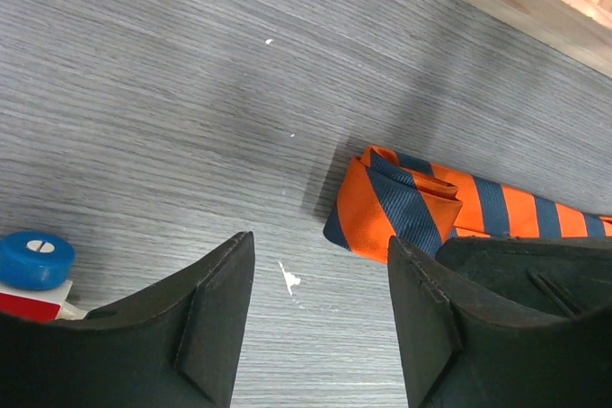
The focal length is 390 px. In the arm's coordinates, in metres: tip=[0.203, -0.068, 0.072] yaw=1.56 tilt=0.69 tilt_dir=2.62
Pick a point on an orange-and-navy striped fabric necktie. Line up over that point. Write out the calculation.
Orange-and-navy striped fabric necktie: pixel (414, 200)
Where the gripper would land: (278, 198)
Error right in the picture: about 0.052 m
Error up in the picture: about 0.006 m
Picture right, in the arm's axes = (cos(yaw), sin(yaw)) = (cos(1.56), sin(1.56)) = (0.011, 1.000)
Picture up, in the arm's axes = (-sin(yaw), cos(yaw)) = (-1.000, 0.011)
Move = error right * picture right + error up * picture up = 0.052 * (0.011, 1.000) + 0.006 * (-1.000, 0.011) = (-0.005, 0.052) m
Goal = tip + move = (0.203, -0.068) + (-0.005, 0.052) = (0.198, -0.016) m
Distance to move = sqrt((-0.005)^2 + 0.052^2) = 0.052 m
Lined up before moving (within 0.02 m)? 0.052 >= 0.02, so no
